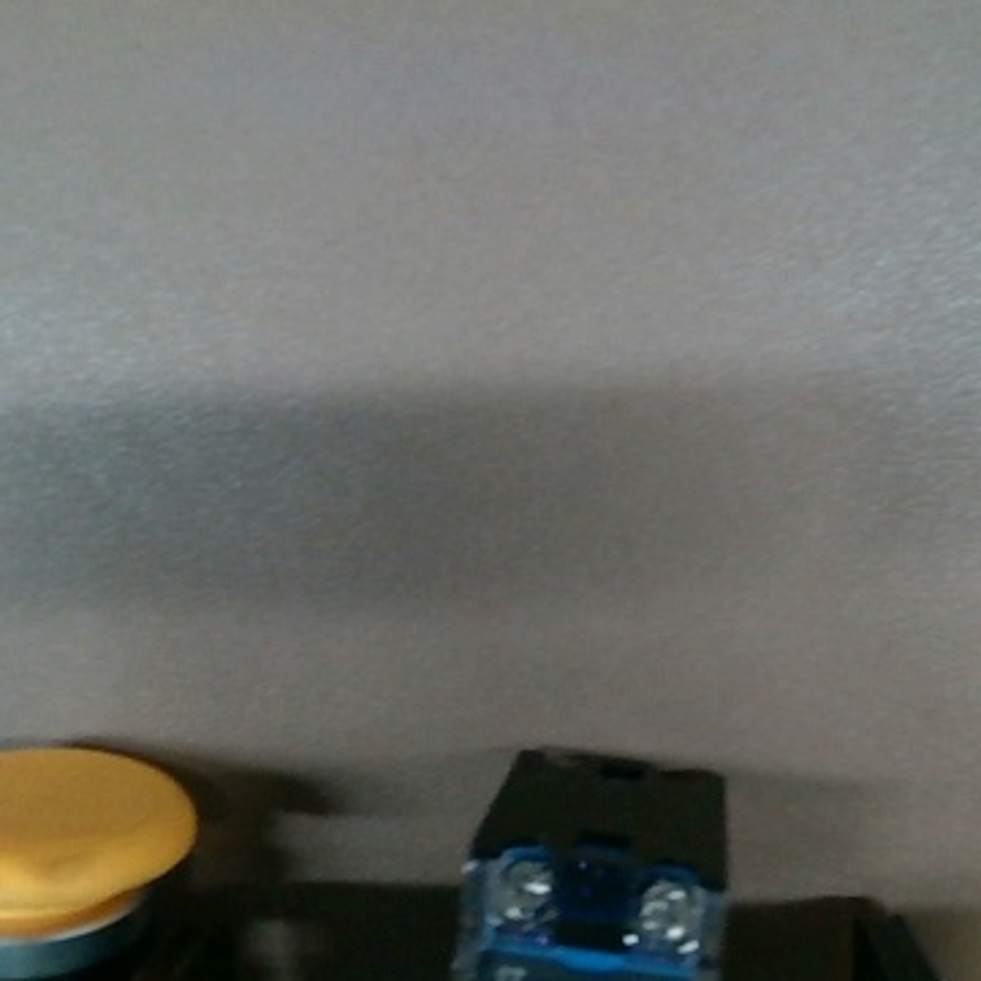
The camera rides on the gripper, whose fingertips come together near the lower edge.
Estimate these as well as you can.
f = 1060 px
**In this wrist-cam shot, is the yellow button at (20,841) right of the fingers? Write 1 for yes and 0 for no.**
0

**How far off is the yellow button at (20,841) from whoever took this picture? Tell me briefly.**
I'd estimate 5.0 inches.

